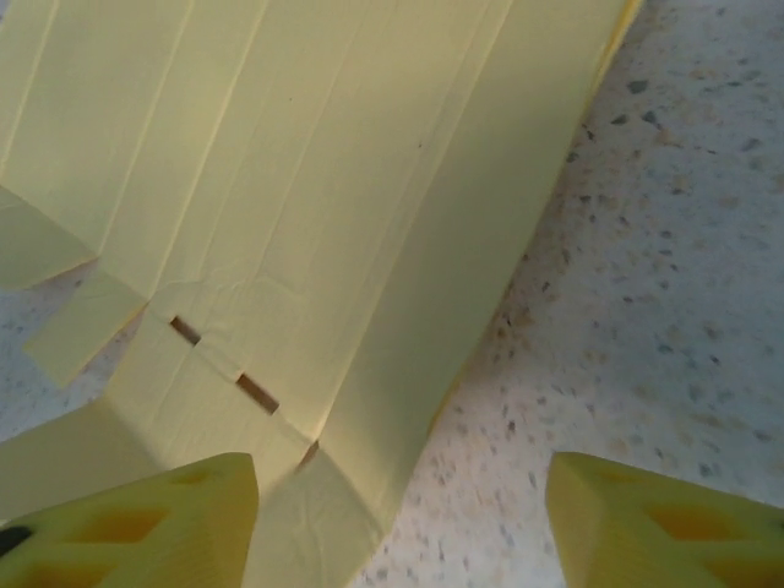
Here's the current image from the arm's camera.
Can you tell me the distance from the gripper's fingers to the paper box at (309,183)? In cm, please. Answer in JSON. Answer: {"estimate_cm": 10.7}
